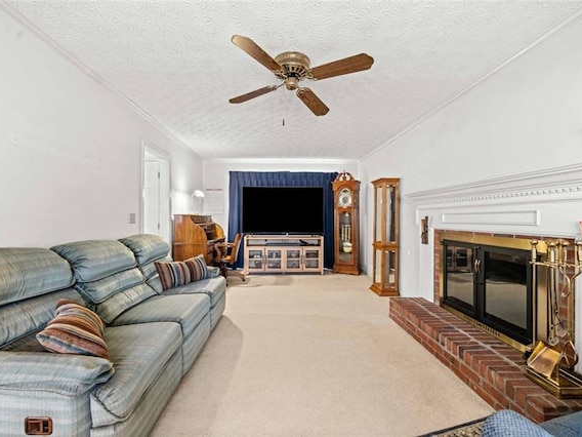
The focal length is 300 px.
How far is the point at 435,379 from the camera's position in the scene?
224cm

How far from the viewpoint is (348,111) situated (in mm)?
3493

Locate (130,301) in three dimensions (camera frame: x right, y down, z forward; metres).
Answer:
(-1.36, 0.70, 2.53)

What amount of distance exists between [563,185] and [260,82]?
2.39m

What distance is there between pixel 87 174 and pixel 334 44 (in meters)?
2.30

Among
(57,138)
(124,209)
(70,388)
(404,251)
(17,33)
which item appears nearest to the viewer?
(70,388)

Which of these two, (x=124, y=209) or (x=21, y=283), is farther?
(x=124, y=209)

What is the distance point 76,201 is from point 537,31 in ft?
11.8

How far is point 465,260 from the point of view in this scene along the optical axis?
294cm

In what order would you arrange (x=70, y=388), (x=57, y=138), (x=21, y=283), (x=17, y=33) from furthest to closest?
1. (x=57, y=138)
2. (x=17, y=33)
3. (x=21, y=283)
4. (x=70, y=388)

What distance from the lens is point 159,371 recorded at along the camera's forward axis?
1.75m

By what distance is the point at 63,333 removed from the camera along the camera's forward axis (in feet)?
4.70

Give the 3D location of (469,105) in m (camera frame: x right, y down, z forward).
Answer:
(1.68, -1.06, 2.81)

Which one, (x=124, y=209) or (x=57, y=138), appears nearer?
(x=57, y=138)

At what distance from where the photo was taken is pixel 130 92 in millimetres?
3022

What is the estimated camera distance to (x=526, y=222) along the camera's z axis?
7.14 feet

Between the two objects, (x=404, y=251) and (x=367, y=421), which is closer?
(x=367, y=421)

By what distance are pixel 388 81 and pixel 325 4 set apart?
47.3 inches

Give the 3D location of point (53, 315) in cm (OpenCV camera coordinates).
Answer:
(-140, 57, 176)

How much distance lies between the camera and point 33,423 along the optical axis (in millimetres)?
1230

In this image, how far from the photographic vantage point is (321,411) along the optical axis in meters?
1.87

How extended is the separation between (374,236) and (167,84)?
3.75 meters

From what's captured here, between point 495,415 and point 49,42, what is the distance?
3199mm
